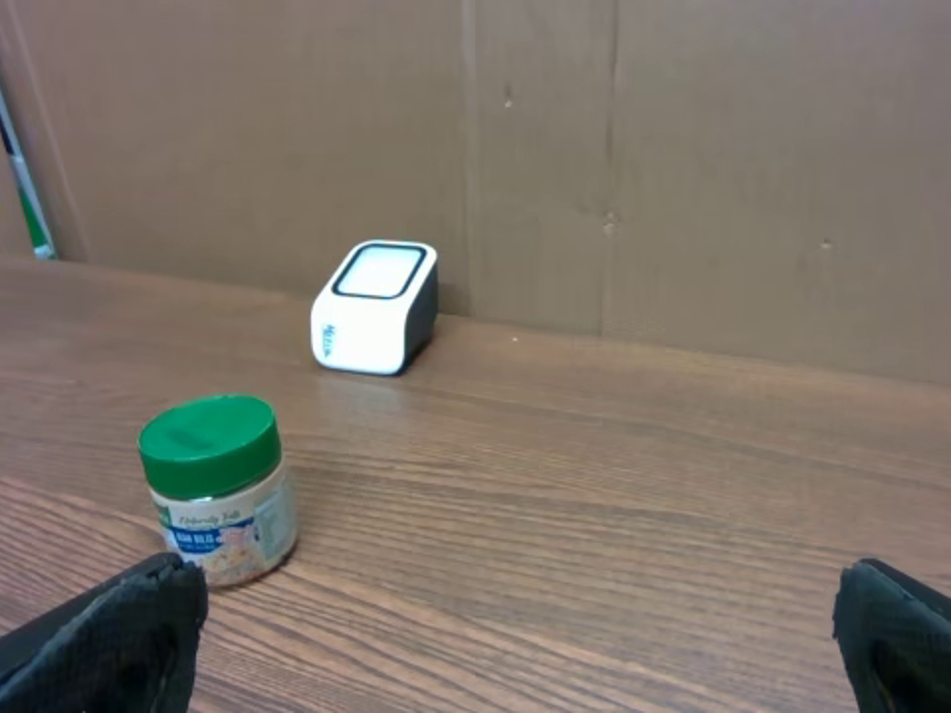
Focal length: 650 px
Can you tell me the distance from the gripper's fingers to the jar? Tell me briefly.
The fingertips are 10.6 inches from the jar.
